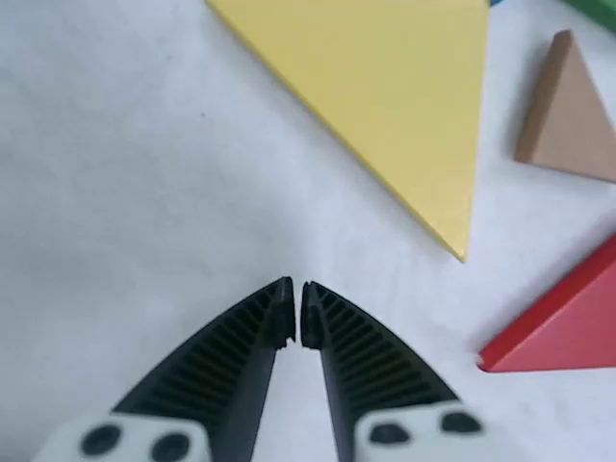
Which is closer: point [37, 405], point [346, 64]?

point [346, 64]

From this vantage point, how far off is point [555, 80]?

11.2 cm

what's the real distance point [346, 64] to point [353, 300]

6.6 cm

